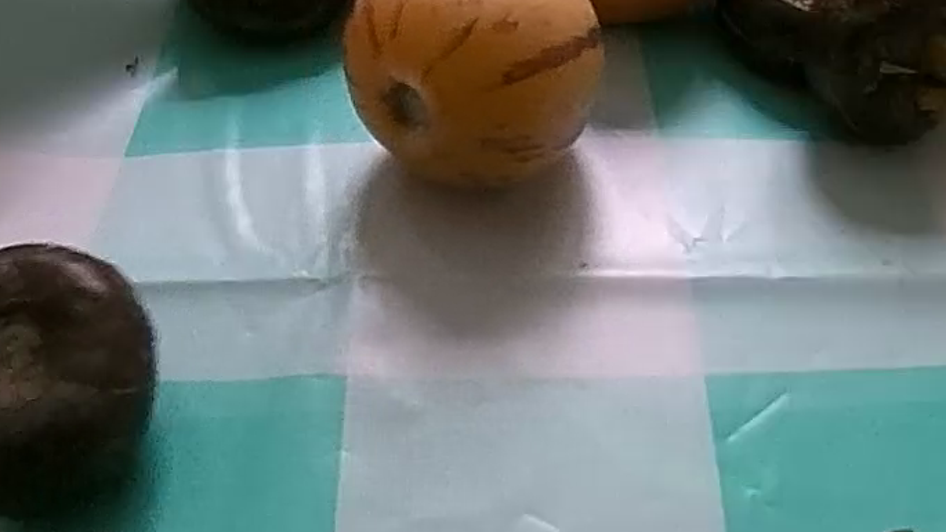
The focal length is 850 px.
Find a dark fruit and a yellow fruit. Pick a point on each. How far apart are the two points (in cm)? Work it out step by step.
Dark fruit: at (29, 359), depth ≈ 10.8 cm
Yellow fruit: at (475, 42), depth ≈ 12.9 cm
Gap in the image plane ≈ 8.0 cm
Depth gap = 12.9 − 10.8 = 2.1 cm
Total distance = √(gap in the image plane² + depth gap²) = √(8.0² + 2.1²) = 8.3 cm
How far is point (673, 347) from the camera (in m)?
0.14
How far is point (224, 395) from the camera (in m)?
0.13
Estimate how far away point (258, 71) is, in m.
0.18
